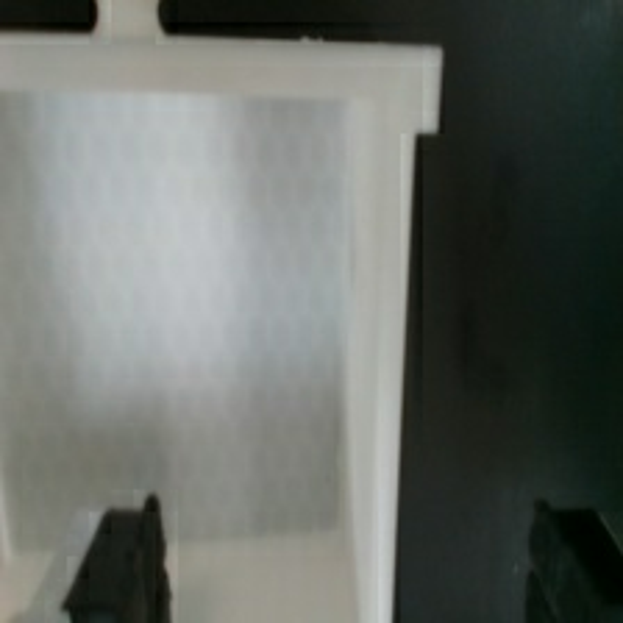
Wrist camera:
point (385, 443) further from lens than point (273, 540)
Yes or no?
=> no
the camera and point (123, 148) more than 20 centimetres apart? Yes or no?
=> no
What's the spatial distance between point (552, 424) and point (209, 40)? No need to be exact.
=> 12 centimetres
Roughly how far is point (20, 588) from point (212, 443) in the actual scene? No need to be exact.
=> 6 centimetres
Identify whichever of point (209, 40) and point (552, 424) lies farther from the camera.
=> point (552, 424)
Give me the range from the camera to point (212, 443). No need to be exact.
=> 13 centimetres
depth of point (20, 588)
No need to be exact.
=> 12 centimetres
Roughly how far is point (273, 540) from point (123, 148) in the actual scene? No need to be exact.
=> 8 centimetres
